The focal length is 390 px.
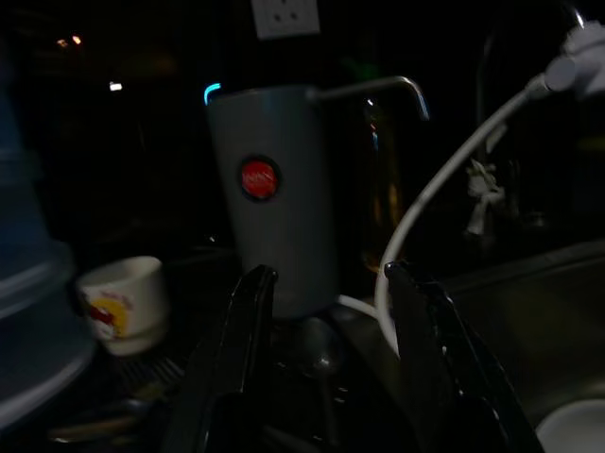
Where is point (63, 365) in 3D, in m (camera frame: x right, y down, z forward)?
(-0.218, 0.128, 0.342)

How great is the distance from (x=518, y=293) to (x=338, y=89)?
34.0cm

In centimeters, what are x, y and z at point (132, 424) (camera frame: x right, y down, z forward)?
(-12.5, 14.5, 27.4)

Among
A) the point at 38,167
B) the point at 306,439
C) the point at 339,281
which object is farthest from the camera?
the point at 339,281

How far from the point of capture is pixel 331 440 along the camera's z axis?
241mm

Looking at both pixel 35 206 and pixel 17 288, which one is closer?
pixel 17 288

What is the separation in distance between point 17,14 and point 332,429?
0.507 metres

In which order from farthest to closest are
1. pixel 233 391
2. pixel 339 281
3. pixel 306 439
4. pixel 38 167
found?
1. pixel 339 281
2. pixel 38 167
3. pixel 306 439
4. pixel 233 391

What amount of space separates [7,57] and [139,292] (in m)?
0.268

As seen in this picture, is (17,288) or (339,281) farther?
(339,281)

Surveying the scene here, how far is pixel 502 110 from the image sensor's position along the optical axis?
0.383 meters

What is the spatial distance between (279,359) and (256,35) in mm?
366

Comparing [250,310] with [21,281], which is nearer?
[250,310]

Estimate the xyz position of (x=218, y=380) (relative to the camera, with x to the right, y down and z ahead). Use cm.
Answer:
(-1.5, 2.7, 6.6)

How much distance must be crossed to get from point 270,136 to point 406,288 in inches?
11.20

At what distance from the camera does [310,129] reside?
368mm

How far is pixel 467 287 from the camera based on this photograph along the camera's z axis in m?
0.469

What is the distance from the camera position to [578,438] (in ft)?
1.268

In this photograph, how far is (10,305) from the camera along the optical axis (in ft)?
0.945

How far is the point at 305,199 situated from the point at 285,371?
0.159 m

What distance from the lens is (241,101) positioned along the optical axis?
1.141ft

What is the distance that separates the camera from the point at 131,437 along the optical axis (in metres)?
0.259

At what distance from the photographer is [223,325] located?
79 mm
